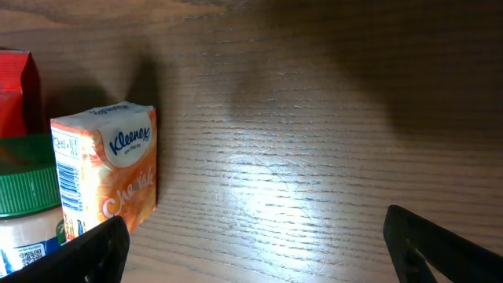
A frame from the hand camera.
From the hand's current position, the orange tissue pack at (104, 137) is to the left.
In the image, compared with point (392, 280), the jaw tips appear higher.
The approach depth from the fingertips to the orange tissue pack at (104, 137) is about 35mm.
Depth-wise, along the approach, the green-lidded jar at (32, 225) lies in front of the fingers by 29mm.
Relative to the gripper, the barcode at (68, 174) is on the left.
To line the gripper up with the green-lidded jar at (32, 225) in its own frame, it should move 113mm left and 24mm down.
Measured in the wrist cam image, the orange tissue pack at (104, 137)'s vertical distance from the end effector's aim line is 24mm up.
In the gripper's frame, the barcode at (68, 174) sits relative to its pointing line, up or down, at 7mm up.
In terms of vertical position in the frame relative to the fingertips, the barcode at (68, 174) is further up.
